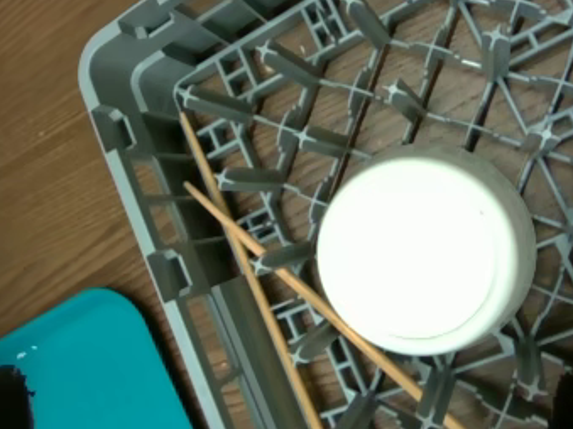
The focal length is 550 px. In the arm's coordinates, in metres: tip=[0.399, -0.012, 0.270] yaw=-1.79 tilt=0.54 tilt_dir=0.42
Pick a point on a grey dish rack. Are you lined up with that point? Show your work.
Grey dish rack: pixel (401, 19)
Spot straight below the gripper: (417, 269)
Gap right in the picture ≈ -0.023 m
Gap up in the picture ≈ 0.152 m
Picture right, in the arm's axes = (cos(yaw), sin(yaw)) = (cos(-1.79), sin(-1.79)) = (-0.217, -0.976)
Picture up, in the arm's axes = (-sin(yaw), cos(yaw)) = (0.976, -0.217)
Move = gap right × picture right + gap up × picture up = -0.023 × (-0.217, -0.976) + 0.152 × (0.976, -0.217) = (0.153, -0.011) m
Target = tip + move = (0.399, -0.012) + (0.153, -0.011) = (0.552, -0.023) m
Distance to move = √(0.153² + (-0.011)²) = 0.153 m
Lined up (within 0.02 m)? 0.153 ≥ 0.02, so no
